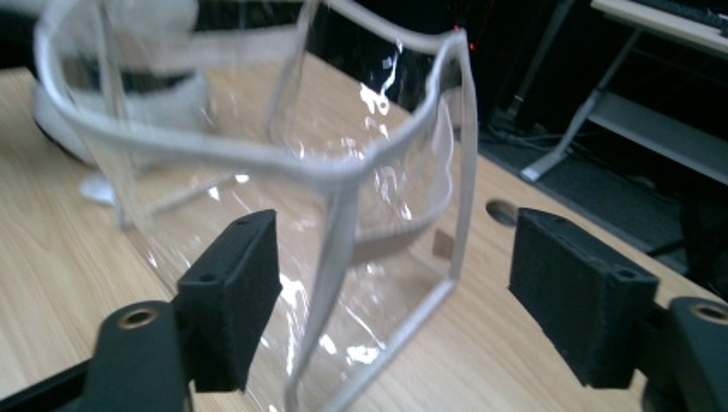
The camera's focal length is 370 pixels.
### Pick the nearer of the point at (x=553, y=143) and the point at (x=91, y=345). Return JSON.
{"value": "point at (x=91, y=345)"}

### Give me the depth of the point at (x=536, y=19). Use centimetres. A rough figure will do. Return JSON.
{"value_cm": 151}

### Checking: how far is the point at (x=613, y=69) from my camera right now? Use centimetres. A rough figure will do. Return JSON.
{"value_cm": 155}

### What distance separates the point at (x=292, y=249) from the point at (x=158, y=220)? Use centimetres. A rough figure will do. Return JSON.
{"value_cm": 13}

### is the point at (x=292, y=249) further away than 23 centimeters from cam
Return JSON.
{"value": true}

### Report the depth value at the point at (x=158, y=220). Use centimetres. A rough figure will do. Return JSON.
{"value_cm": 34}

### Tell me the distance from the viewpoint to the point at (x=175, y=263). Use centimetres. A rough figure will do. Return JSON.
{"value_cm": 31}

